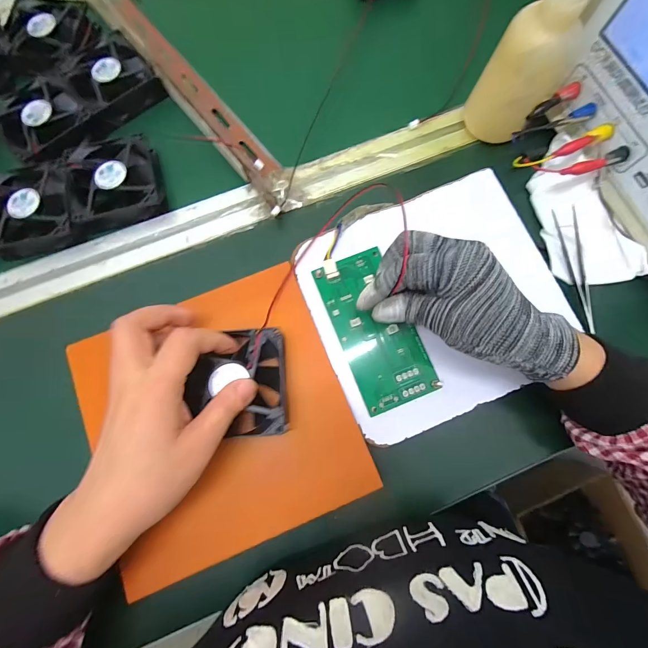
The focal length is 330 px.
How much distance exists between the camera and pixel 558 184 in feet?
1.03

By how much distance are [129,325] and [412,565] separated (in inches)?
9.27

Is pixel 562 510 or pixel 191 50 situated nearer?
pixel 191 50

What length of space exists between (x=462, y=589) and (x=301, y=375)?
16.9 cm

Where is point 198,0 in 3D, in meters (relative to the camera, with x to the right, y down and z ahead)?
(-0.156, -0.404, 0.409)

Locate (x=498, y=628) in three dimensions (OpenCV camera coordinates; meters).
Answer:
(0.086, 0.151, 0.162)

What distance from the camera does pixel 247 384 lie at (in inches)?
9.16

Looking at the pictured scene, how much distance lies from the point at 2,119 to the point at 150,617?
19.01 inches

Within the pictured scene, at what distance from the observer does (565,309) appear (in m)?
0.29

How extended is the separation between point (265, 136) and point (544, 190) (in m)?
0.41

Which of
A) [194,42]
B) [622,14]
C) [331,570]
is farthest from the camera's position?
[194,42]

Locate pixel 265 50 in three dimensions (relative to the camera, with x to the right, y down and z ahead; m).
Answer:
(-0.084, -0.393, 0.470)

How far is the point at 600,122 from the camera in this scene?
0.29 meters

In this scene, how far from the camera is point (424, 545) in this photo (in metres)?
0.21

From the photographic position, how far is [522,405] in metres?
0.32

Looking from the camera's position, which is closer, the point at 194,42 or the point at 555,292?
the point at 555,292

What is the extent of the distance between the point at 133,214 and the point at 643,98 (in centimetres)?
44.5

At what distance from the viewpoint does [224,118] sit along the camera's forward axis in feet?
1.14

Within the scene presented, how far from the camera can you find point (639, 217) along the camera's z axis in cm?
29.3

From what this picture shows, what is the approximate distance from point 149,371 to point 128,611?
202 mm

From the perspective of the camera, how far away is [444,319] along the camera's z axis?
222 mm

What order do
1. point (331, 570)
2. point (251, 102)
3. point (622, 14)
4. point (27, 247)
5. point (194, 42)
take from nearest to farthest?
point (331, 570), point (622, 14), point (27, 247), point (194, 42), point (251, 102)

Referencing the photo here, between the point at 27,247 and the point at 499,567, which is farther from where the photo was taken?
the point at 27,247
